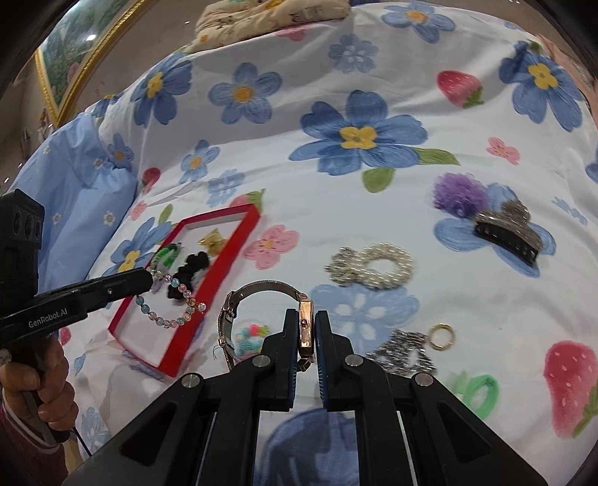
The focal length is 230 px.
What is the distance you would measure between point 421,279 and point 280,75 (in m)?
0.516

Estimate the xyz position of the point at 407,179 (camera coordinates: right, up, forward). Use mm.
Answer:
(157, 117, 311)

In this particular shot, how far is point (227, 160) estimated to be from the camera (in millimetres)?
519

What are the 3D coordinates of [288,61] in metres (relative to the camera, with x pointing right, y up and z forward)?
(-0.035, 0.446, 0.387)

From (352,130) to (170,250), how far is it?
44.1 cm

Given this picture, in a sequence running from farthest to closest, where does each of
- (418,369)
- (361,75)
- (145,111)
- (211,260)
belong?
(145,111) > (361,75) > (211,260) > (418,369)

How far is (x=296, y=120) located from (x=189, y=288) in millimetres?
424

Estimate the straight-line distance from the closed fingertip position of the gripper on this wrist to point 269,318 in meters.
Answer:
0.116

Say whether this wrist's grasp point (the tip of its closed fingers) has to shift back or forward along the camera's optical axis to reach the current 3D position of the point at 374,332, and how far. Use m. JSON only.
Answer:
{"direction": "forward", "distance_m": 0.061}

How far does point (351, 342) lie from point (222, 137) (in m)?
0.569

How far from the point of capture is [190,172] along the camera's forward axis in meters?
0.553

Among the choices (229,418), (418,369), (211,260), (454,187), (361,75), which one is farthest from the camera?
(361,75)

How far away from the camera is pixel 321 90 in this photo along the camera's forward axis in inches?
16.56

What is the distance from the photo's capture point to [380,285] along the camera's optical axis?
0.216 meters

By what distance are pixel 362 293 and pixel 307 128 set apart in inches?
16.59

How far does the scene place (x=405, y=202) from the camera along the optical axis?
28.6 centimetres

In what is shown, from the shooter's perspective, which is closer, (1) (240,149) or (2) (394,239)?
(2) (394,239)

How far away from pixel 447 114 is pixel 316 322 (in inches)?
20.53

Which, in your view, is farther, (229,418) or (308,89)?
(308,89)

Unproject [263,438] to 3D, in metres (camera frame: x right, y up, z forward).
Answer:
(-0.029, -0.131, 0.126)

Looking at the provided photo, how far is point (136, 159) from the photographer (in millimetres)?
600

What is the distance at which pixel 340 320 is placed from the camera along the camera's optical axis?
20.9 centimetres

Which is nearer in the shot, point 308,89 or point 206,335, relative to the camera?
point 206,335

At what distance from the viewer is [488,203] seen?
215 mm

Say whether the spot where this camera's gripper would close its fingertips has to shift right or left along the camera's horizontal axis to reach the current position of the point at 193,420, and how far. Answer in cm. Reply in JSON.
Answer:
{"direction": "left", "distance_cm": 3.4}

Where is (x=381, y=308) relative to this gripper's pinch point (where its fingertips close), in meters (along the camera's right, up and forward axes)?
(0.071, -0.012, 0.073)

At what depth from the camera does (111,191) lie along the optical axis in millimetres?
568
